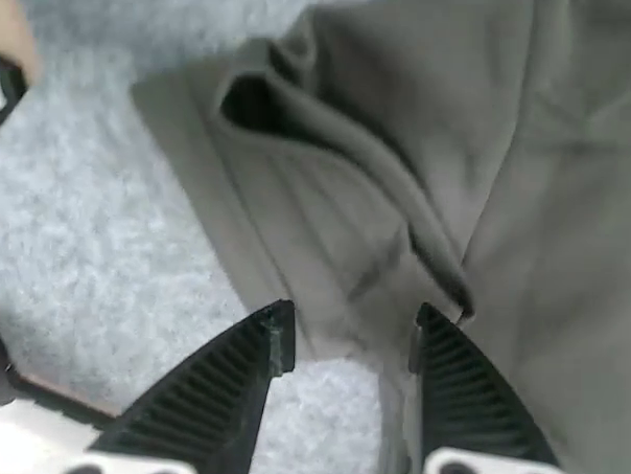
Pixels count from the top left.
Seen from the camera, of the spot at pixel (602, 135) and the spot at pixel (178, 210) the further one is the spot at pixel (178, 210).
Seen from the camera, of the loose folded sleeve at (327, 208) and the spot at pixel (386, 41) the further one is the loose folded sleeve at (327, 208).
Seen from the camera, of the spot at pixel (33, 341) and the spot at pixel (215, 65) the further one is the spot at pixel (33, 341).
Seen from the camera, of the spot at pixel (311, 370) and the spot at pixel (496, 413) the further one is the spot at pixel (311, 370).
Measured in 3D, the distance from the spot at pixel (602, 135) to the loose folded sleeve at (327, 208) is 86 millimeters.
